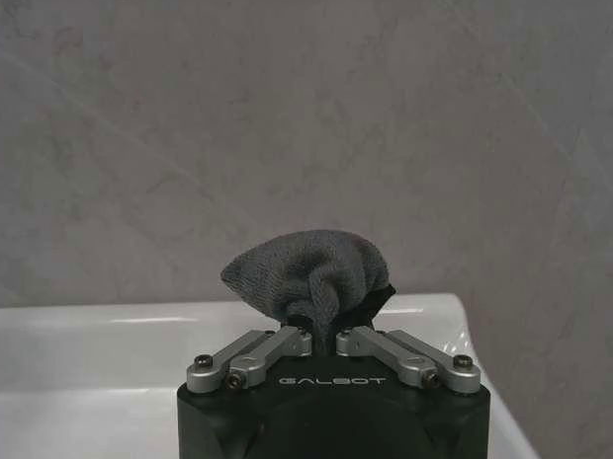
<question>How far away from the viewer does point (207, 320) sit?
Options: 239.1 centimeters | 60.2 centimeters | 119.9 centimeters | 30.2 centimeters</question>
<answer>30.2 centimeters</answer>
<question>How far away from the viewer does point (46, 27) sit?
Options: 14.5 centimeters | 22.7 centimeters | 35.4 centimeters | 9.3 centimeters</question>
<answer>22.7 centimeters</answer>
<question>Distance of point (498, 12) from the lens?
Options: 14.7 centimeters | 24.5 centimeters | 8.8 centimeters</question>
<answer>24.5 centimeters</answer>
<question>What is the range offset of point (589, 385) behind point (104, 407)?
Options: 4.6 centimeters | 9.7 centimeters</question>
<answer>9.7 centimeters</answer>
